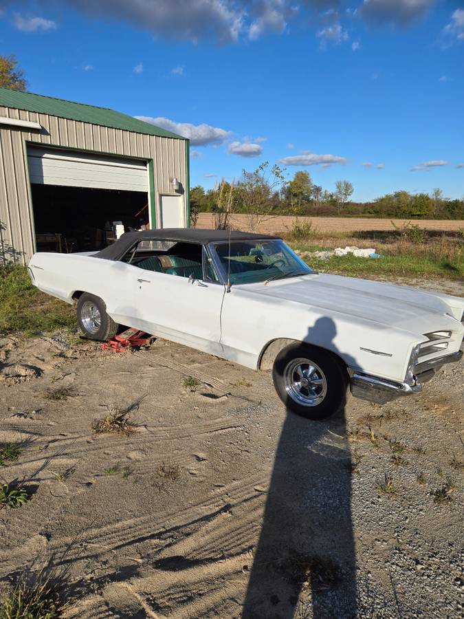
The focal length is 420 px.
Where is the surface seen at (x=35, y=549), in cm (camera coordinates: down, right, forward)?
(125, -103, 218)

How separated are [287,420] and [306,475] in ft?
2.48

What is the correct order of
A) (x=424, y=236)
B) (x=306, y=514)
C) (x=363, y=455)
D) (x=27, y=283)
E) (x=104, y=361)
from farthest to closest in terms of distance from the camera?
(x=424, y=236) > (x=27, y=283) > (x=104, y=361) > (x=363, y=455) > (x=306, y=514)

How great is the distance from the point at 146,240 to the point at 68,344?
1707mm

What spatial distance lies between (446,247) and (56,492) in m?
15.1

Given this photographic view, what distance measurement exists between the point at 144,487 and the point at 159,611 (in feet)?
2.90

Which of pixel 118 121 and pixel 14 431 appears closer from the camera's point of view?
pixel 14 431

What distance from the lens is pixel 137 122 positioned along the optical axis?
45.4ft

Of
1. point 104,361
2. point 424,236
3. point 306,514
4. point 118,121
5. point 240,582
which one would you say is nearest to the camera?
point 240,582

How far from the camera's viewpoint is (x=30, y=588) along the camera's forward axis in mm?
1942

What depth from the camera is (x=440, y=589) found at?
2012 mm

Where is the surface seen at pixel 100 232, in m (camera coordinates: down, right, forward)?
(-3.00, -5.12, 16.20)

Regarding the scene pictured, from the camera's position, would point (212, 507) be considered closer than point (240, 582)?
No

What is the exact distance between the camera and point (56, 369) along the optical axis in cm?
459

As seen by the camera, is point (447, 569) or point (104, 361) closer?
point (447, 569)

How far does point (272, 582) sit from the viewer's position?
6.67 ft

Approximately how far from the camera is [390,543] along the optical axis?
2305 mm

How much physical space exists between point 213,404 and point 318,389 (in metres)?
0.98

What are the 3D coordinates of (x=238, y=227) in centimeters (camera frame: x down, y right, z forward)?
(-336, 28, 1709)

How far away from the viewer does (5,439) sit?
3.18 metres

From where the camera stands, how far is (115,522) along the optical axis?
240 cm

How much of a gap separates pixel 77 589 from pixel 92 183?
1157 cm

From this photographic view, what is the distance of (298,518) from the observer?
2477 millimetres
